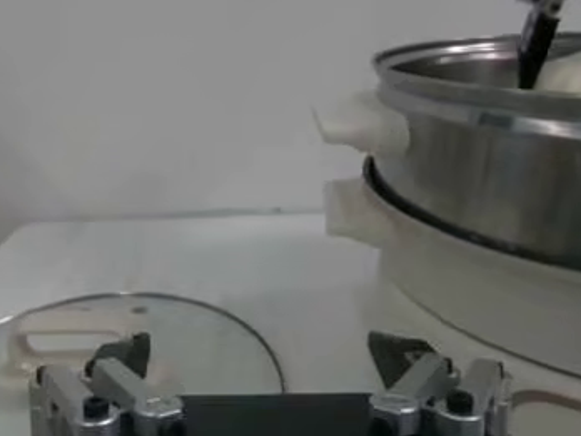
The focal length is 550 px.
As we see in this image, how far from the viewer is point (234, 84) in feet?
2.098

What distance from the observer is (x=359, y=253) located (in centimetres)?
60.1

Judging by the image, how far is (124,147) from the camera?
0.663m

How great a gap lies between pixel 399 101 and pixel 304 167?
1.259 feet

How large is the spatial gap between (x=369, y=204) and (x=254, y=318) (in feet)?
0.616

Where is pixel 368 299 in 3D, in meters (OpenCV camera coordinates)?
(0.070, 0.075, 0.515)

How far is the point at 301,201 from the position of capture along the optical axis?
0.702 m

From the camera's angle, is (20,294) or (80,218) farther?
(80,218)

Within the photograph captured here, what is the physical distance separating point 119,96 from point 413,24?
13.66 inches

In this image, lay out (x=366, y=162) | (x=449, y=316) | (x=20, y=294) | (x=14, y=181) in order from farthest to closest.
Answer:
(x=14, y=181) → (x=20, y=294) → (x=366, y=162) → (x=449, y=316)

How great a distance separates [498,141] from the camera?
0.252m

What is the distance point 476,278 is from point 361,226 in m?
0.079

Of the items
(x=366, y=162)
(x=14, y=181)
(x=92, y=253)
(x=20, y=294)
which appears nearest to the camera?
(x=366, y=162)

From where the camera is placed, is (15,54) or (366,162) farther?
(15,54)

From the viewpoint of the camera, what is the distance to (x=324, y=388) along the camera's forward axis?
40.3 centimetres

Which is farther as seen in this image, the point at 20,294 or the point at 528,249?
the point at 20,294

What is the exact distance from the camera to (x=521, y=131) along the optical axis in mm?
243

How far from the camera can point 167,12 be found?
1.984 ft

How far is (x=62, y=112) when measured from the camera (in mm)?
642

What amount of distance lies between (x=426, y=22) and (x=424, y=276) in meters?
0.400

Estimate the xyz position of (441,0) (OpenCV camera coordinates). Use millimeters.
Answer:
(162, -236, 613)

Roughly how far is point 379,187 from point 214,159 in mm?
366

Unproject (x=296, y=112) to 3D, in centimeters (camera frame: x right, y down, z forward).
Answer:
(0.5, -12.5, 65.7)
